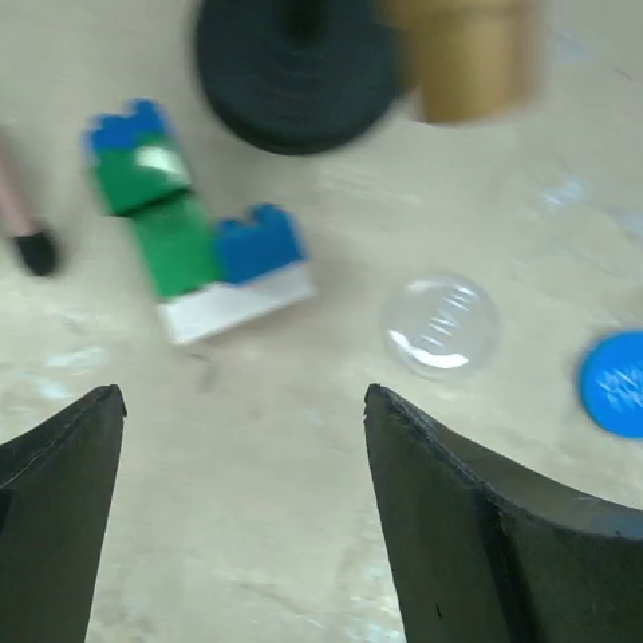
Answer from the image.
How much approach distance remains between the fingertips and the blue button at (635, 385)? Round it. Still 8 cm.
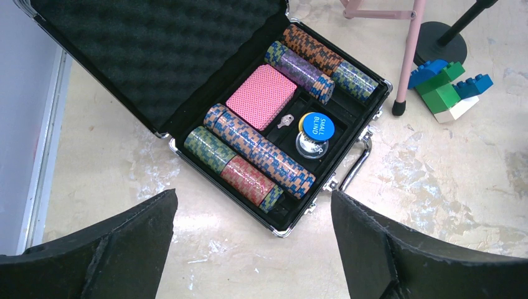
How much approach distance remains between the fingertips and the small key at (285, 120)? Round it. Still 24 cm.
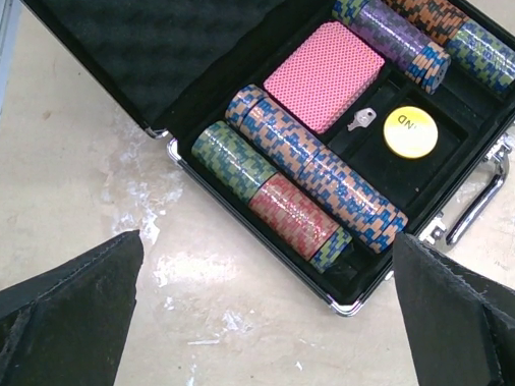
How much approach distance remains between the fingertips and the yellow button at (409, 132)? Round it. Still 21 cm.
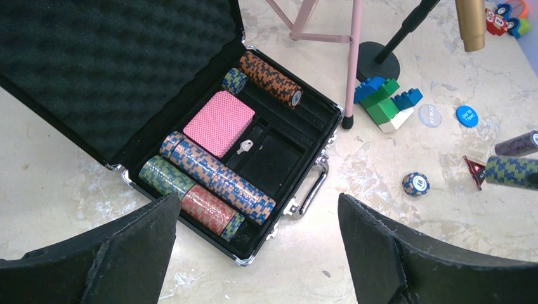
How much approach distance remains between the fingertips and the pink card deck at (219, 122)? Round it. Still 23 cm.
